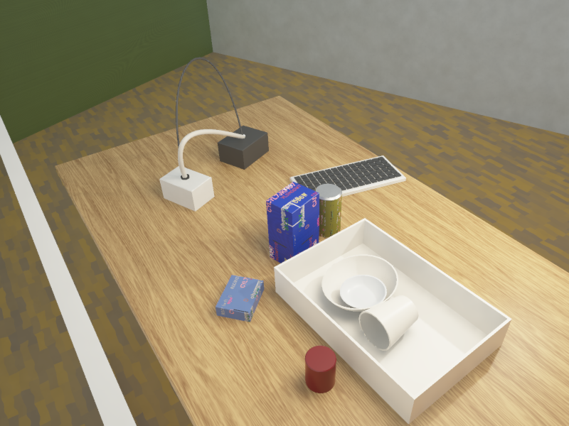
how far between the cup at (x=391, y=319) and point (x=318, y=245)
Around 24.4cm
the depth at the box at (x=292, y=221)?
Around 101.4cm
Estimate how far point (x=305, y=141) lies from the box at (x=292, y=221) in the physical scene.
Around 60.8cm
